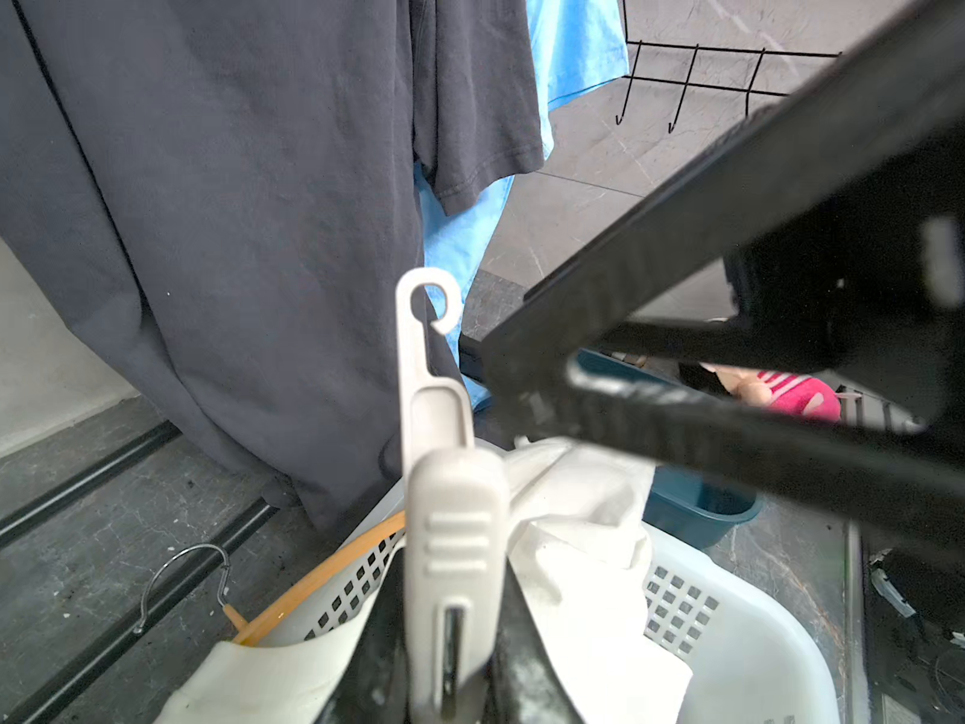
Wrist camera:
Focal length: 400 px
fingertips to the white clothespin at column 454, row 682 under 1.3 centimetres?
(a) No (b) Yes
a
